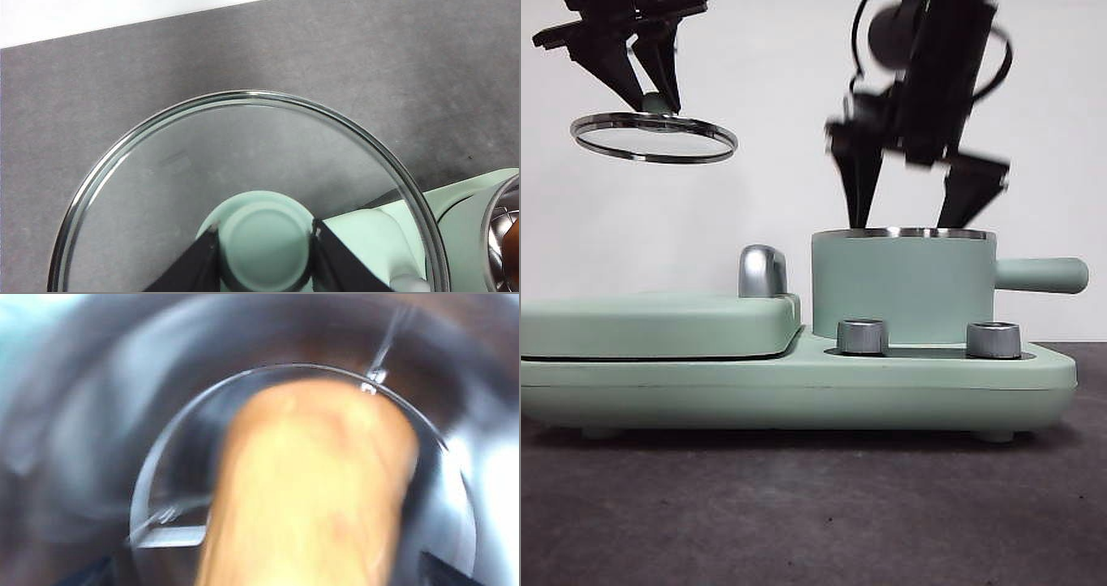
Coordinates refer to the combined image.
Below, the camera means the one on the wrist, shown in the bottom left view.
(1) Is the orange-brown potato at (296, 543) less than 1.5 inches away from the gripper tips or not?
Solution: yes
